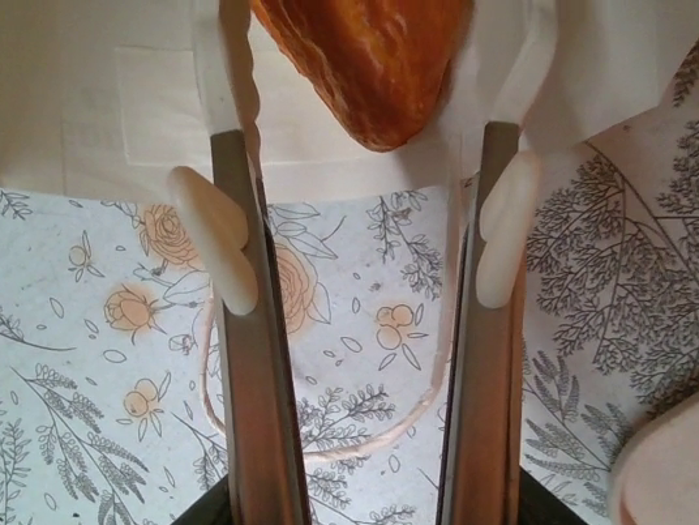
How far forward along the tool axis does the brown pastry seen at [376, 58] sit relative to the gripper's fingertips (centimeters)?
Around 8.3 cm.
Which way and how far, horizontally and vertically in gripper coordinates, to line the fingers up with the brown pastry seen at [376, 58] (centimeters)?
Right 0.2 cm, up 7.3 cm.
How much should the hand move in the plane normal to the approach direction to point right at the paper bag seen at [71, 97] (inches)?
Left 4.4 in, up 2.4 in.
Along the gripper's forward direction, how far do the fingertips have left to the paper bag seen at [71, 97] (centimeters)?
Around 13.6 cm.
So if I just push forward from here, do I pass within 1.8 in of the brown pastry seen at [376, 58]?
No.
